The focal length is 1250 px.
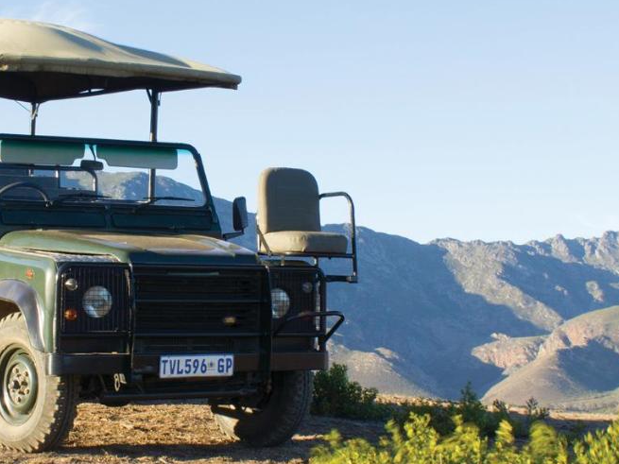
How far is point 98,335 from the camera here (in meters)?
8.34

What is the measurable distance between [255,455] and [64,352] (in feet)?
5.82

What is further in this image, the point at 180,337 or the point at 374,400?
the point at 374,400

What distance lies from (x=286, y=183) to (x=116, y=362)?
3099 mm

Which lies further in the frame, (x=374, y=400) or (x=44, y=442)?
(x=374, y=400)

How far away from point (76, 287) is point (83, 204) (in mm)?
1791

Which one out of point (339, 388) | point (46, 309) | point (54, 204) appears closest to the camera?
point (46, 309)

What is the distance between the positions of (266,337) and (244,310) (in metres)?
0.26

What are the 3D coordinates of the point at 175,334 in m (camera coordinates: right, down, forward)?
(-0.92, 0.70, 8.58)

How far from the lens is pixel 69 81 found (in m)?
12.1

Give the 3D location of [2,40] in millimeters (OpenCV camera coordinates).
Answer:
(-2391, -1493, 9721)

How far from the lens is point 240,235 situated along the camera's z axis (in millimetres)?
10370

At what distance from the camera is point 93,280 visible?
27.4ft

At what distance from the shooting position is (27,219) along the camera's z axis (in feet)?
31.8

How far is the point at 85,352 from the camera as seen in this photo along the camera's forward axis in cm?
831

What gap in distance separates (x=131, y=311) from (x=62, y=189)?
2115 millimetres

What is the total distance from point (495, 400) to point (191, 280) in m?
5.94

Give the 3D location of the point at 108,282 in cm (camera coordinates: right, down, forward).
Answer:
(-135, 34, 839)

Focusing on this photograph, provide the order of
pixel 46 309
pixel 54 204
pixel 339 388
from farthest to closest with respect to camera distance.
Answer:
1. pixel 339 388
2. pixel 54 204
3. pixel 46 309

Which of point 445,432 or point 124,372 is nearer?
point 124,372

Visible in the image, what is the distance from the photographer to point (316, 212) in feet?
36.3

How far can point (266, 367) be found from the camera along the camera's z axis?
8940 mm

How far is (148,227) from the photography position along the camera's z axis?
33.4ft
